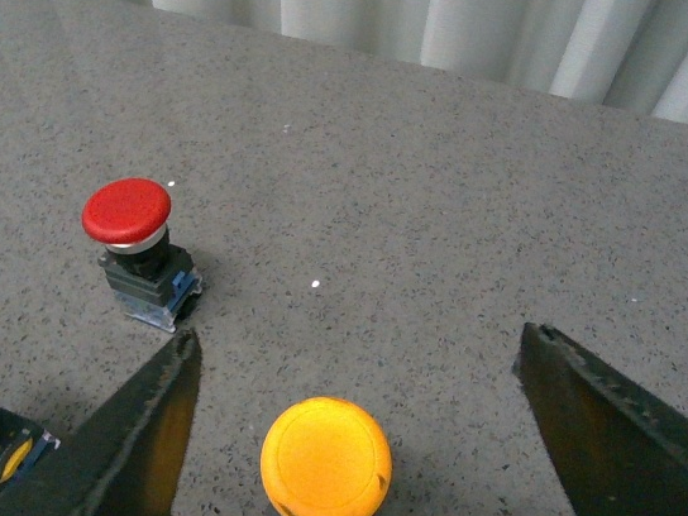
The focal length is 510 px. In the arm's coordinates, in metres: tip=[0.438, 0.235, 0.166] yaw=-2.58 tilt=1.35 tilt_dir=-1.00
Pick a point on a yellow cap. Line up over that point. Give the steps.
Yellow cap: pixel (325, 463)
Going straight down, the gripper lands at: (336, 471)
Error right in the image: about -0.003 m
Error up in the image: about 0.002 m
Image right, in the arm's axes = (cos(yaw), sin(yaw)) = (cos(-2.58), sin(-2.58)) = (-0.846, -0.533)
Image up, in the arm's axes = (-sin(yaw), cos(yaw)) = (0.533, -0.846)
Move = error right * image right + error up * image up = -0.003 * (-0.846, -0.533) + 0.002 * (0.533, -0.846) = (0.004, 0.000) m
Target = tip + move = (0.438, 0.235) + (0.004, 0.000) = (0.442, 0.235) m
Distance to move = sqrt(0.004^2 + 0.000^2) = 0.004 m
Lined up before the move (within 0.02 m)? 0.004 < 0.02, so yes
